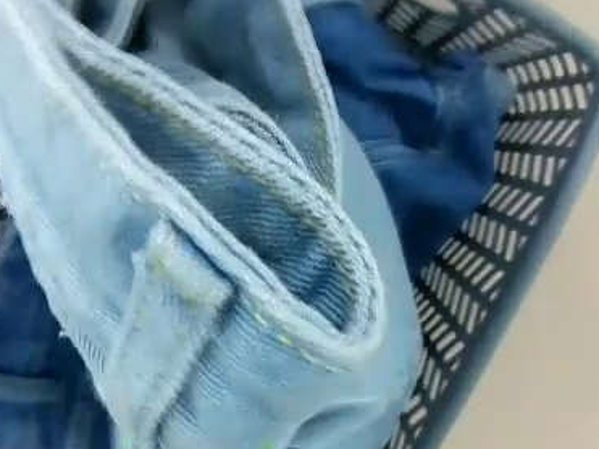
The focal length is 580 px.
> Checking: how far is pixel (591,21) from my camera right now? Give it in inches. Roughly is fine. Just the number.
13
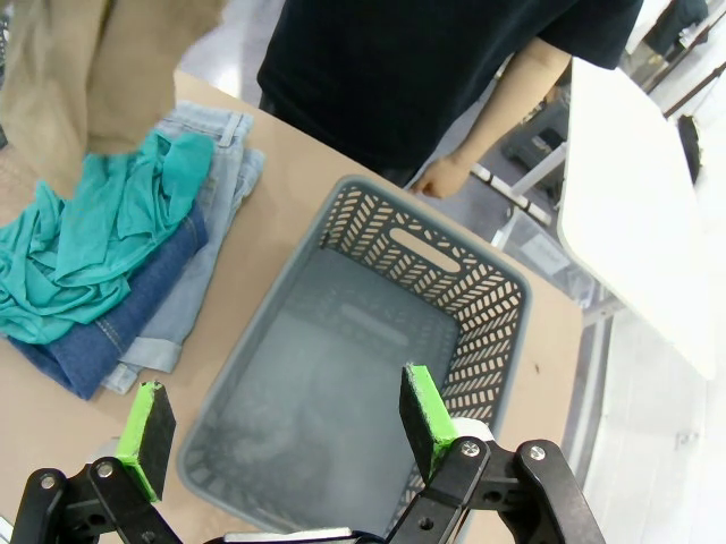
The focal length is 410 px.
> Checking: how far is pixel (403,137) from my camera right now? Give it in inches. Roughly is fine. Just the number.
23
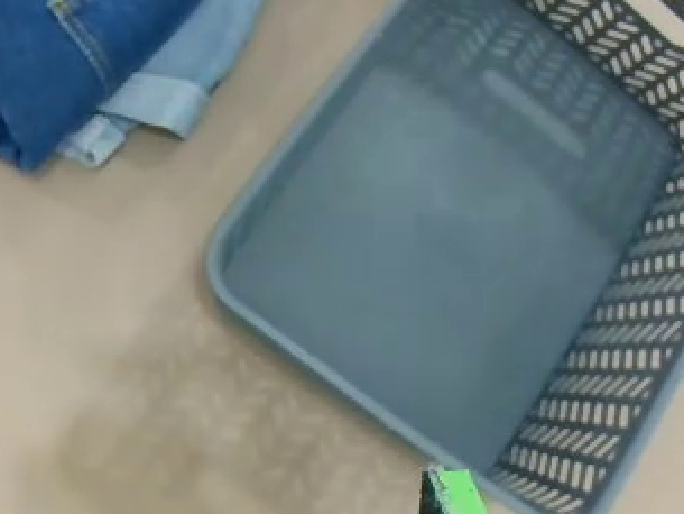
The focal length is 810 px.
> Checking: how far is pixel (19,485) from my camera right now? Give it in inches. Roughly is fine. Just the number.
16
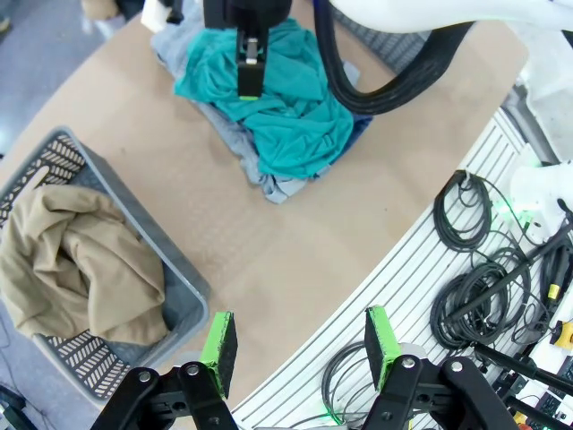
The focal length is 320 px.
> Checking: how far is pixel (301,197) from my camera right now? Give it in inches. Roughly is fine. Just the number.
19
